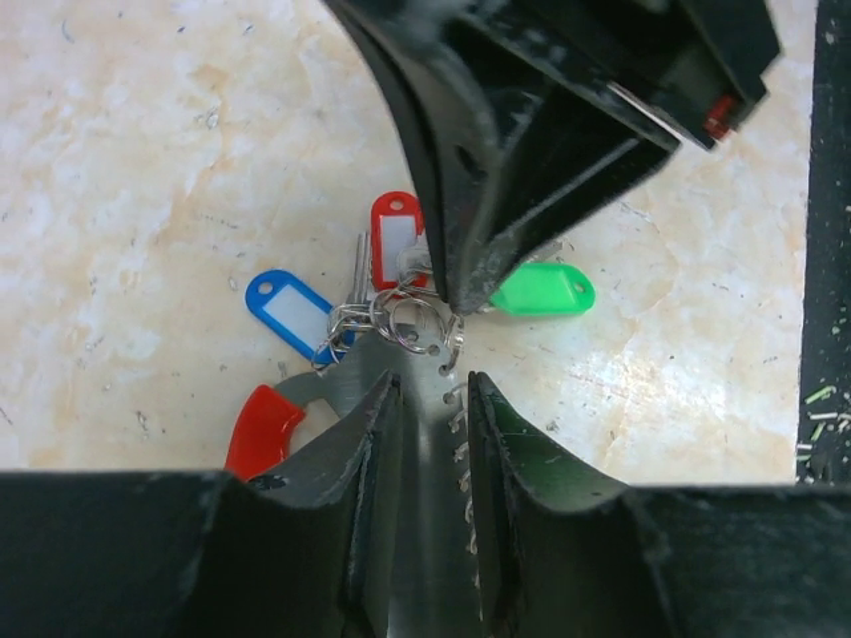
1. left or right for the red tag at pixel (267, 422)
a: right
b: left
b: left
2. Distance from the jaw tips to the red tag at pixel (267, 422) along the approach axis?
0.8 cm.
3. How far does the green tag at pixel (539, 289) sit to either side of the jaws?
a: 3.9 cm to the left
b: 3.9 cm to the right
b: 3.9 cm to the right
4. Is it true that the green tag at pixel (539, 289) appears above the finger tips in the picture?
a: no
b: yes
b: yes
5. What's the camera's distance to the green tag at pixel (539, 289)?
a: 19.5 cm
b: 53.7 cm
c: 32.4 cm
a: 19.5 cm
